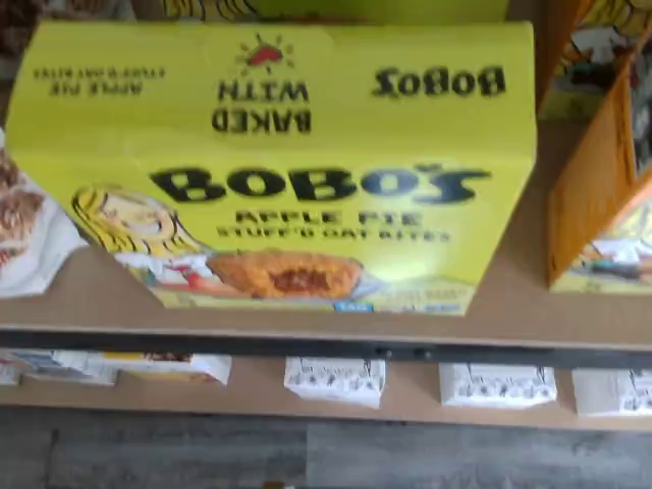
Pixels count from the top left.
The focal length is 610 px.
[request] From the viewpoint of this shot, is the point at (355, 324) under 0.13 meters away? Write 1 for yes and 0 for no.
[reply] 0
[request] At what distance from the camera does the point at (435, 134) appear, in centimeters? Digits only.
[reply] 17.4
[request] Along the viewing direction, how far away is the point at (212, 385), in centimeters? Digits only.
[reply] 95.7
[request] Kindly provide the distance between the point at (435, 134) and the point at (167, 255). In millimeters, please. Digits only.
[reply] 127
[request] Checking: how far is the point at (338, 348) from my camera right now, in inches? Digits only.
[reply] 13.3
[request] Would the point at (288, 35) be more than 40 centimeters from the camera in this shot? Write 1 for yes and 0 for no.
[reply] 0
